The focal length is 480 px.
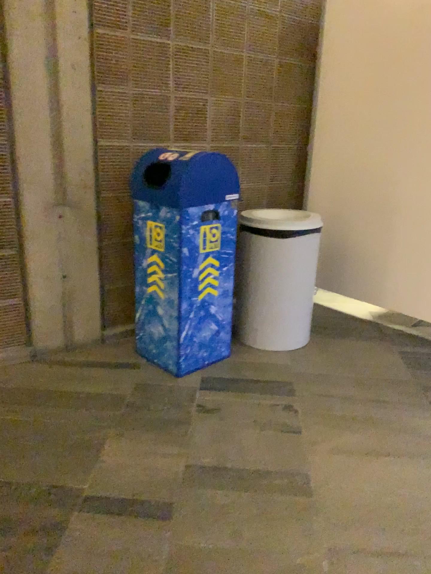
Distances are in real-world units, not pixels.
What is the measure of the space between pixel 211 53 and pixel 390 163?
119cm

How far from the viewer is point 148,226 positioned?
2.30 meters

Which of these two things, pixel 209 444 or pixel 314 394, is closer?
pixel 209 444

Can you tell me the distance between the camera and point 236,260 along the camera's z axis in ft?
9.51

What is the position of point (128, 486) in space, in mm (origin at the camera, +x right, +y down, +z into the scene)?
(-291, 692, 1608)

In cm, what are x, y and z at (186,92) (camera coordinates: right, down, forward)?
(-15, -103, 261)

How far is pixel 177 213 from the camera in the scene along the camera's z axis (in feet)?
6.93

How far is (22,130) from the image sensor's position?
2129mm

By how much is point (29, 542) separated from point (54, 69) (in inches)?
73.6

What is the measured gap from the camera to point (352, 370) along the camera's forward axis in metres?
2.50

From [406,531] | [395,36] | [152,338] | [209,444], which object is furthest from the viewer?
[395,36]

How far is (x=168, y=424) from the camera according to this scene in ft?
6.48

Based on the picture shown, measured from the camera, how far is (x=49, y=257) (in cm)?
236

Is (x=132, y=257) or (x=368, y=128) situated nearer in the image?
(x=132, y=257)

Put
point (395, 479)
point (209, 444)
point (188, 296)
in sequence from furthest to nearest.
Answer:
1. point (188, 296)
2. point (209, 444)
3. point (395, 479)

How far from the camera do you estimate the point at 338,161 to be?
3041 mm

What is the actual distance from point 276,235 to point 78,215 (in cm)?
101

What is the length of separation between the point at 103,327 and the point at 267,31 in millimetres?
1989

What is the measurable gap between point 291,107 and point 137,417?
220 cm

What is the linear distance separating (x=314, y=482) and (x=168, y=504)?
0.51m

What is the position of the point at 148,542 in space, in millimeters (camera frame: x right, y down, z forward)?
(-194, 766, 1399)

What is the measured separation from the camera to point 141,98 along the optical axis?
8.05 feet

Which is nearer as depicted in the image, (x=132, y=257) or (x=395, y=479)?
(x=395, y=479)
